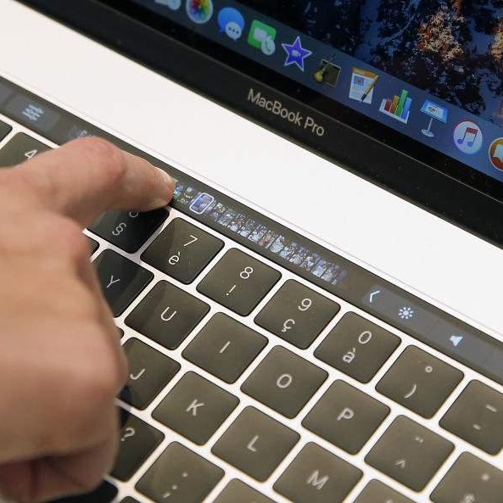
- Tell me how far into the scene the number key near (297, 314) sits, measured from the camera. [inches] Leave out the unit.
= 13.4
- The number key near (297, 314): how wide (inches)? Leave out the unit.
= 0.7
